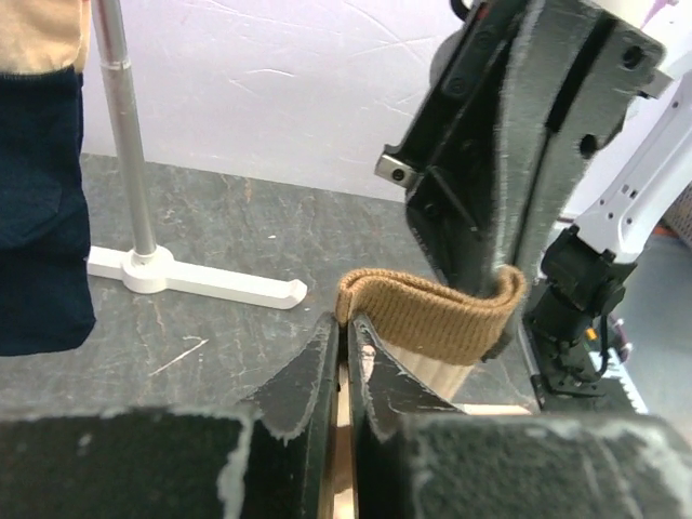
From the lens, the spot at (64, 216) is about 26.4 cm away.
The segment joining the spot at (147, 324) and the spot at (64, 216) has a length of 26.5 cm.
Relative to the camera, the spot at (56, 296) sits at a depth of 29.0 cm.
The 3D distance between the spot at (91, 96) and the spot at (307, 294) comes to 48.5 cm.
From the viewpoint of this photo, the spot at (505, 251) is 14.7 cm away.
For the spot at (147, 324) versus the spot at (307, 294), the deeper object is the spot at (307, 294).
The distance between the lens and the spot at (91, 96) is 73.2 cm.
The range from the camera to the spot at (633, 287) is 71.9 cm.
